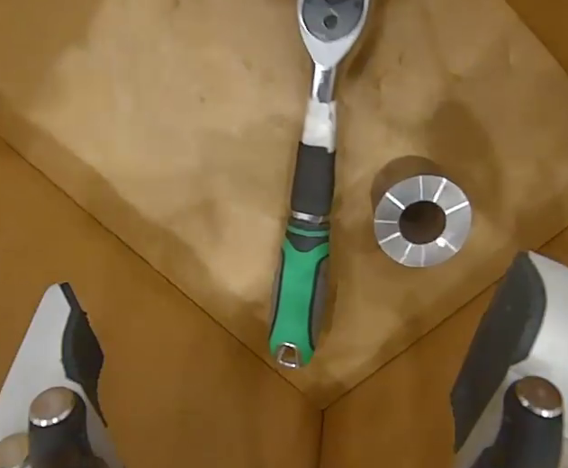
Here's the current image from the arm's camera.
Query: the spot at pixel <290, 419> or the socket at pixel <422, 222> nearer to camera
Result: The socket at pixel <422, 222>
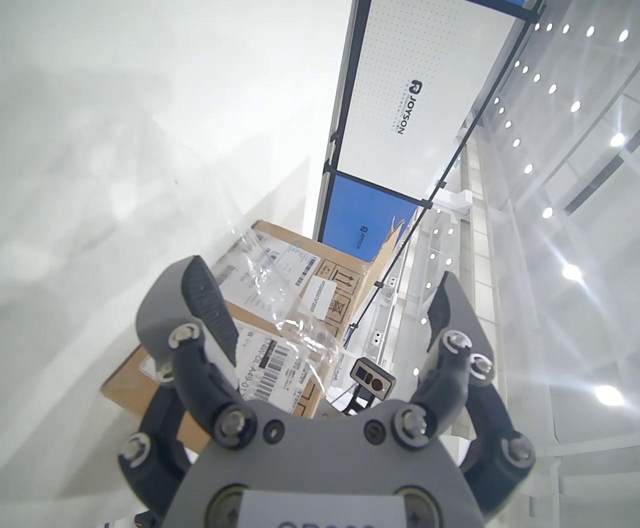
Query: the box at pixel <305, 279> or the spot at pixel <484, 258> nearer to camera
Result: The box at pixel <305, 279>
